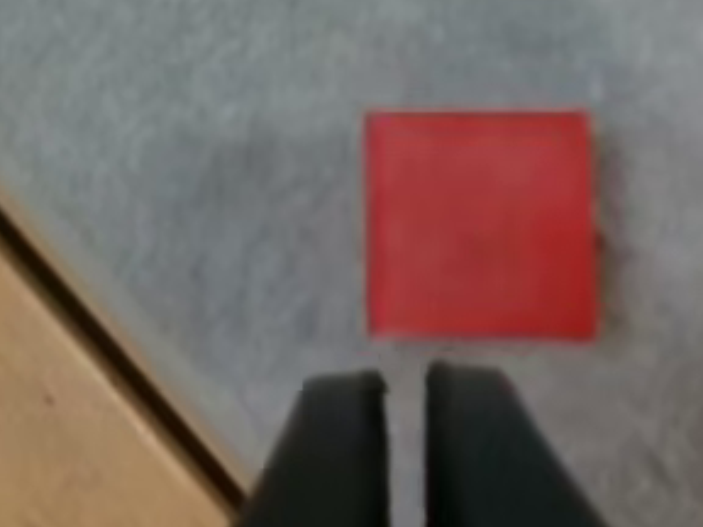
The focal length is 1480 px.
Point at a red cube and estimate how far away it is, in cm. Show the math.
Location: (482, 223)
Edges: (364, 225), (596, 225)
Apparent size = 596 - 364 = 232 px
True size ≈ 3.9 cm
Depth = focal length · true size / apparent size = 1480 · 3.9 / 232 = 24.9 cm
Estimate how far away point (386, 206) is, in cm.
25.2
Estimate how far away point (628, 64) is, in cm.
28.0
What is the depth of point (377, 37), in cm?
29.0
